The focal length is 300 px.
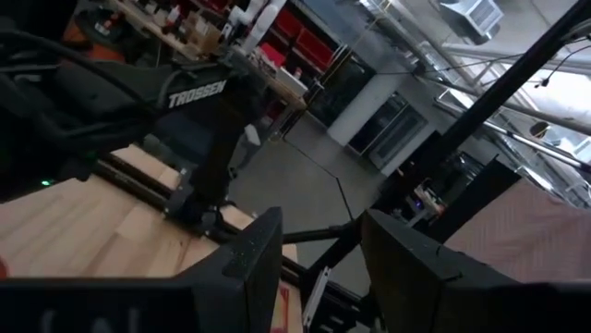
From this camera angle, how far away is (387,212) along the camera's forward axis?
722mm

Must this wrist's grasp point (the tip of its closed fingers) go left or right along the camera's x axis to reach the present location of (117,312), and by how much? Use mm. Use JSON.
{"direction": "left", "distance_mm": 31}

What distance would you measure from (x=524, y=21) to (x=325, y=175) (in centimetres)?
317.3

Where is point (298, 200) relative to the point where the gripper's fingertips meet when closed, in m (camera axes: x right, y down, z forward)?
(0.006, 0.358, 3.558)

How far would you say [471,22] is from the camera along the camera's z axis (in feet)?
10.314

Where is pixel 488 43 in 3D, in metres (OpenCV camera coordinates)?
(2.389, -1.569, 3.707)

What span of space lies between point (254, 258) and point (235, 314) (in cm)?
1.6

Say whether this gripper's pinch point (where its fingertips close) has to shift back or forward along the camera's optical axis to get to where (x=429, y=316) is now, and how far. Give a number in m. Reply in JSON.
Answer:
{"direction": "back", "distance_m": 0.047}

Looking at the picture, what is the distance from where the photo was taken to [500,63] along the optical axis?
3762mm

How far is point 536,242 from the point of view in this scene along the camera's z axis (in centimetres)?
224.5

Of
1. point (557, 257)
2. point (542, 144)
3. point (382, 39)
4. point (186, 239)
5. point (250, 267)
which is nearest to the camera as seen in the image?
point (250, 267)

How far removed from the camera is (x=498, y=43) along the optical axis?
3.608 metres

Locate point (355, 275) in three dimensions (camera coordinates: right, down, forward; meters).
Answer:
(0.602, 1.086, 3.066)

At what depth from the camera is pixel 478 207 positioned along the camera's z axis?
260.9 centimetres

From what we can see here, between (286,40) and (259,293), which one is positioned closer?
(259,293)

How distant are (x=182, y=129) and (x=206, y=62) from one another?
1934 mm

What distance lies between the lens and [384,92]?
5.555m

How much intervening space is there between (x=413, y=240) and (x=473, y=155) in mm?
6077

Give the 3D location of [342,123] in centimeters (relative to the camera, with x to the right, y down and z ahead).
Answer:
(87.0, -89.0, 582.4)

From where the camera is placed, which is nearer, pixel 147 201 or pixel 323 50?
pixel 147 201

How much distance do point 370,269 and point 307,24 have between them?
13.765ft

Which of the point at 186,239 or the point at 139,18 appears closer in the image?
the point at 186,239

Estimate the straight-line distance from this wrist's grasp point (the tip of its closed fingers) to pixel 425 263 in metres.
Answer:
0.048

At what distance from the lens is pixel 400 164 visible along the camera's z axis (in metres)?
5.967

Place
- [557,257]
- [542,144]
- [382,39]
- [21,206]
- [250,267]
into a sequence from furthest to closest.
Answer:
[382,39] > [542,144] > [557,257] > [21,206] > [250,267]

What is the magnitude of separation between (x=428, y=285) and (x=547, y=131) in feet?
18.294

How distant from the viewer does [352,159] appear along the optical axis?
20.080 feet
